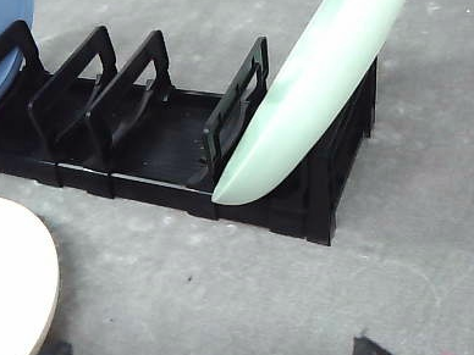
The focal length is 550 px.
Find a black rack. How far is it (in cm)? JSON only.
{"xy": [109, 136], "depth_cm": 41.1}
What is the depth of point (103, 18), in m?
0.622
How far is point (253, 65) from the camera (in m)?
0.416
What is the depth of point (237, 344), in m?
0.331
